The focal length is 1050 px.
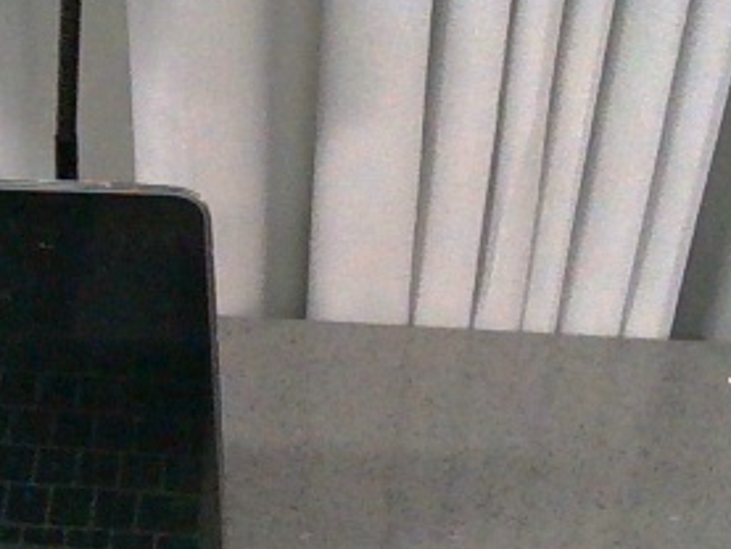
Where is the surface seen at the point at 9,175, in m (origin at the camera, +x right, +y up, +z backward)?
(-0.207, 0.058, -0.595)

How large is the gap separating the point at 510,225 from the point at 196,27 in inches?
7.97

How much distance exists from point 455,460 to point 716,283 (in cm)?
22.6

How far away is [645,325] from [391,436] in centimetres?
18.8

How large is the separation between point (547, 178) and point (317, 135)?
0.128m

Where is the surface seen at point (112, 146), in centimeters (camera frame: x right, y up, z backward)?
(-14.7, 7.4, -60.1)

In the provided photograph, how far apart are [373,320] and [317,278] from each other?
1.64 inches

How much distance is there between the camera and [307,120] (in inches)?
23.99

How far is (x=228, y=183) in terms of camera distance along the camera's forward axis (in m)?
0.591

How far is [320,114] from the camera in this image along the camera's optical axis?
583mm

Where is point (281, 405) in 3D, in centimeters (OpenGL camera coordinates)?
(-4.6, -7.0, -55.5)

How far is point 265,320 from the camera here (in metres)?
0.626

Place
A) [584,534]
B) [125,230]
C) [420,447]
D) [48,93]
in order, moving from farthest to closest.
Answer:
[48,93] > [420,447] > [584,534] > [125,230]

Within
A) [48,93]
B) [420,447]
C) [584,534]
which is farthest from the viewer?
[48,93]

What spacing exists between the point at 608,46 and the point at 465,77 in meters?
0.073

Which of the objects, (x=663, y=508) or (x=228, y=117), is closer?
(x=663, y=508)

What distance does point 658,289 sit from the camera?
2.042 feet

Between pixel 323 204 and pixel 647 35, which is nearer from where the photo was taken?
pixel 647 35

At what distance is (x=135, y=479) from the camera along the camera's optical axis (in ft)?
1.190

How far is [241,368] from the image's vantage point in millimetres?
582

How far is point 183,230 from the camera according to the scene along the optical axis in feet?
0.936

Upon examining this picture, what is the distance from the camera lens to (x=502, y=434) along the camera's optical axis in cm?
54.6

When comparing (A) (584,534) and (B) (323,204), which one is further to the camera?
(B) (323,204)
